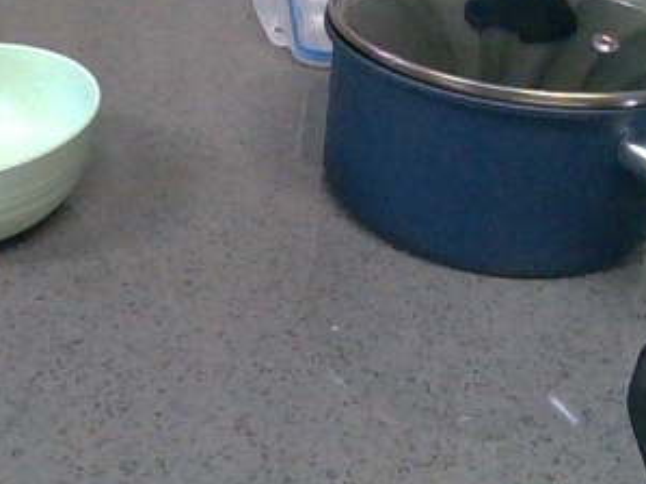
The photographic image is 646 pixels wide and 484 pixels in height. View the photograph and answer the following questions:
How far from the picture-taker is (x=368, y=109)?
372 mm

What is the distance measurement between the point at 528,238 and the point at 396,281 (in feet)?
0.18

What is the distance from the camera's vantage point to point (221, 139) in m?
0.47

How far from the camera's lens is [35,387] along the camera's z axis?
12.00 inches

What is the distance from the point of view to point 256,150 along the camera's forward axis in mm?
459

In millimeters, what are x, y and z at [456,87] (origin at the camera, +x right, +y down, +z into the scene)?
(50, -59, 334)

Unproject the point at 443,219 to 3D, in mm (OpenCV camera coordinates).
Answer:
(49, -10, 372)

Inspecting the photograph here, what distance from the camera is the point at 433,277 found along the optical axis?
0.38 m

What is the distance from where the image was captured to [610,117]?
335mm

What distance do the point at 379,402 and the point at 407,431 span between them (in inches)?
0.60

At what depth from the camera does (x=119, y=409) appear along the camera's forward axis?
301mm

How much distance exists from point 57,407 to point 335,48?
0.20 metres

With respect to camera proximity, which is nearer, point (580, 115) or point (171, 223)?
point (580, 115)

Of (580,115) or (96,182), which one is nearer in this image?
(580,115)

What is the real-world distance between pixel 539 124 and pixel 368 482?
0.477 feet

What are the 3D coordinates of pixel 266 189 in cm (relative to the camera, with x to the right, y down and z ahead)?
(-2.8, -2.7, 42.9)

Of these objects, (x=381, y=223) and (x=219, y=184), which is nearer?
(x=381, y=223)

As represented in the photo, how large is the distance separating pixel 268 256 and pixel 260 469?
0.12 meters

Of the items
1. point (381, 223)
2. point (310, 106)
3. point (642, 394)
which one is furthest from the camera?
point (310, 106)

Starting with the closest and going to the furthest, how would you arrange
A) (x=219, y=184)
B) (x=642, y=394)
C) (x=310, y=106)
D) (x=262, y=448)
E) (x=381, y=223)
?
(x=642, y=394)
(x=262, y=448)
(x=381, y=223)
(x=219, y=184)
(x=310, y=106)

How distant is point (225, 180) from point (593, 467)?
0.699 ft

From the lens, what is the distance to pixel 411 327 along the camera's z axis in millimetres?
354

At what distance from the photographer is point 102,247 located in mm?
376
